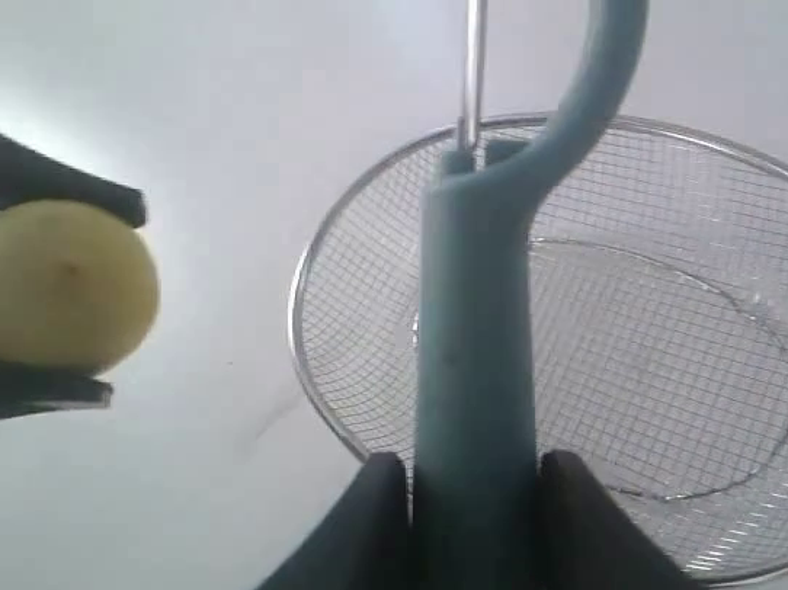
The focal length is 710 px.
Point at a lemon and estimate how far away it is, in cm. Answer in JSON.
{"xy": [79, 279], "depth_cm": 20.4}
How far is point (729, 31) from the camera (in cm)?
44.5
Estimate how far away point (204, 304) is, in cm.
49.9
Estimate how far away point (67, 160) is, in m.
0.626
